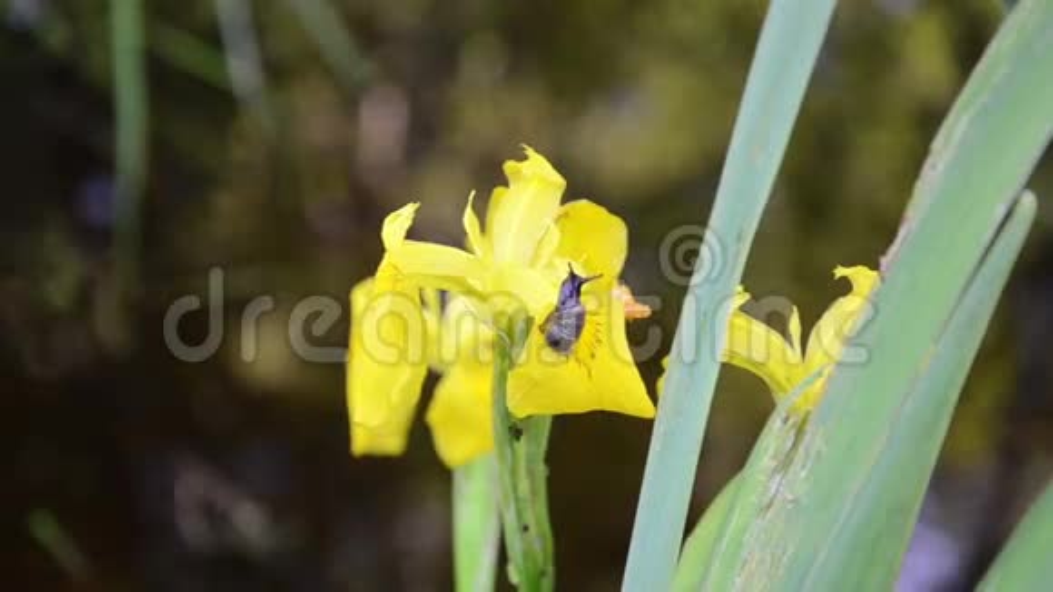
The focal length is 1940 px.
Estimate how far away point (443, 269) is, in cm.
40.8
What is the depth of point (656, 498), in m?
0.330
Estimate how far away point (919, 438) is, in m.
0.330
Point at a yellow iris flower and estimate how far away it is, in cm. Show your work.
Position in the image: (474, 305)
Opposite edges: (351, 411), (627, 233)
Size in pixels = sqrt((627 - 351)^2 + (411 - 233)^2) = 328 px
Actual size: about 7.0 cm
Depth = focal length * actual size / size in pixels = 1940 * 7.0 / 328 = 41.4 cm
